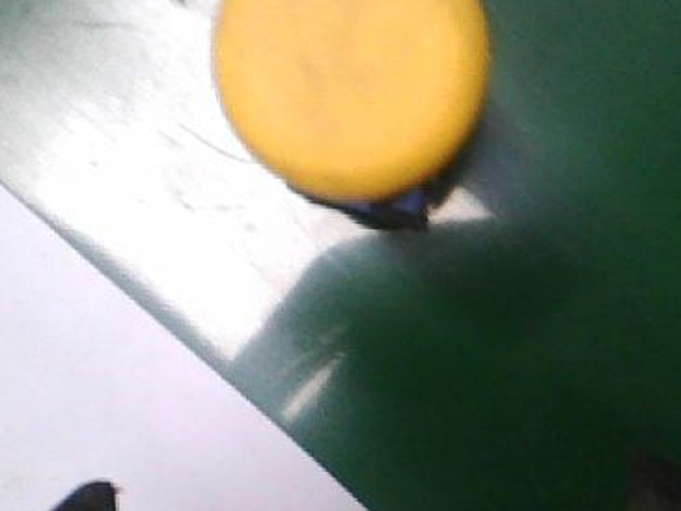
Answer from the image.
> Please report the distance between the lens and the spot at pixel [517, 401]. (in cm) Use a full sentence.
Measured from the camera, the spot at pixel [517, 401] is 19.6 cm away.
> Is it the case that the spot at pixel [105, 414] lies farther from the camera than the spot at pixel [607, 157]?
yes
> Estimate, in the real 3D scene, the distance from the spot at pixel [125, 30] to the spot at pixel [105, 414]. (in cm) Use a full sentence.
The real-world distance between the spot at pixel [125, 30] and the spot at pixel [105, 414] is approximately 12.3 cm.
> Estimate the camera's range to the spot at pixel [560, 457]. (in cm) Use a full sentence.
Along the camera's viewing axis, the spot at pixel [560, 457] is 19.5 cm out.
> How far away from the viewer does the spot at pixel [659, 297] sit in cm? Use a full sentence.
The camera sees the spot at pixel [659, 297] at a depth of 19.2 cm.
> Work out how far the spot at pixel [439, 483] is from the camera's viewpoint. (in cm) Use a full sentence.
The spot at pixel [439, 483] has a depth from the camera of 19.7 cm.
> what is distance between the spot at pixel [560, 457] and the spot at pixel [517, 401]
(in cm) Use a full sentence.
From the spot at pixel [560, 457] to the spot at pixel [517, 401] it is 1.5 cm.
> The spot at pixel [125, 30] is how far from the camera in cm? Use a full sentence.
The range from the camera to the spot at pixel [125, 30] is 20.6 cm.
